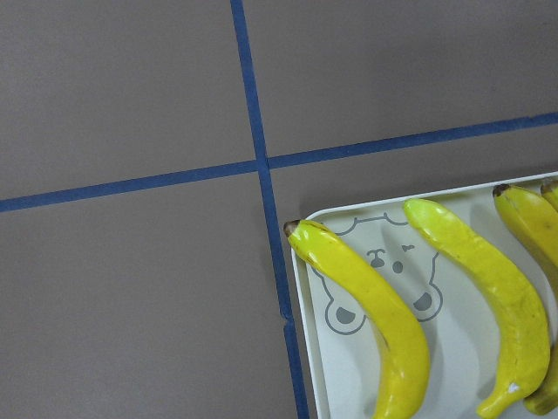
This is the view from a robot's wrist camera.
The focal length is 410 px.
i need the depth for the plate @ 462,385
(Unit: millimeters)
351 millimeters.

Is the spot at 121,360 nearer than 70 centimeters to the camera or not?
Yes.

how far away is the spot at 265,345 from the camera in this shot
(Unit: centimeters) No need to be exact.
35 centimeters.

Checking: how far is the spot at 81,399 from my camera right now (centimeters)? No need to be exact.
35 centimeters.

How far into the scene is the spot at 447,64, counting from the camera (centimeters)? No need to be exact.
34 centimeters.

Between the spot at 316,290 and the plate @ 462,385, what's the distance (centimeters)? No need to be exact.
15 centimeters.

